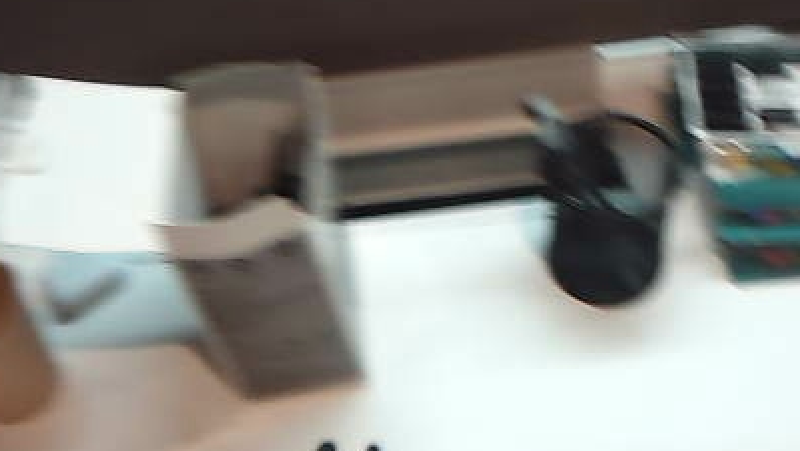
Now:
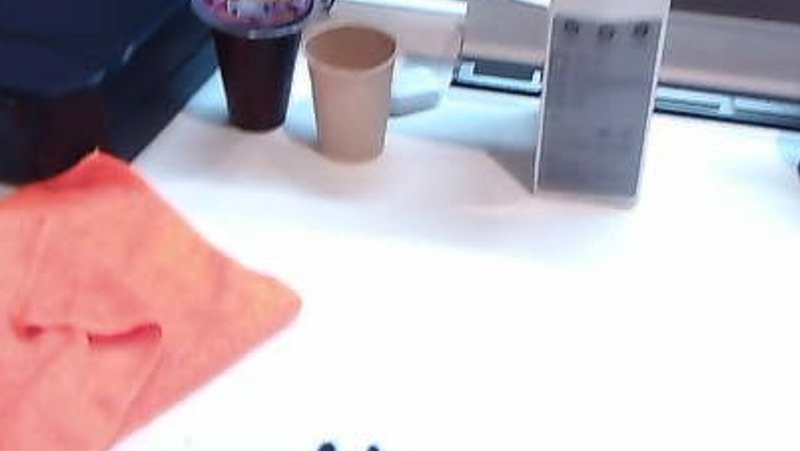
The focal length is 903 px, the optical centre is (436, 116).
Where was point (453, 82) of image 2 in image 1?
hidden
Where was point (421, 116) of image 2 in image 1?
[101, 311]
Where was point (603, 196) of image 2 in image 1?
[328, 382]
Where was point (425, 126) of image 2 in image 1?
[108, 327]
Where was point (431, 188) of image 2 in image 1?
[124, 433]
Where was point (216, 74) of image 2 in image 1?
out of view
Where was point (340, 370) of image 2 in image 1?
out of view
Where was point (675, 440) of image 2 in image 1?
out of view
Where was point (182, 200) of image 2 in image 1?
out of view
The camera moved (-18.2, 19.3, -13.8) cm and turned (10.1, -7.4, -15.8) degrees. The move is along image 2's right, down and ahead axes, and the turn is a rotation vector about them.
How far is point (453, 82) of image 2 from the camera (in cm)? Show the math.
In image 1: hidden, so can't triangulate
Depth by eye ≈ 82.8 cm
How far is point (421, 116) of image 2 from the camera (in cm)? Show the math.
In image 1: (101, 311)
Lens distortion: small
Corrected for the turn = (101, 311) rotated by (-10.1, 7.4, 15.8) degrees = (154, 386)
Parallax in y = 386 − 116 = 270 px
Pixels from centre = 386 − 116 = 270 px
Depth = (focal length × move down − pixels from centre × move ahead) ÷ parallax = (903 × 19.3 − 270 × (-13.8)) ÷ 270 = (17427.9 − (-3726)) ÷ 270 = 21153.9 ÷ 270 = 78.3 cm
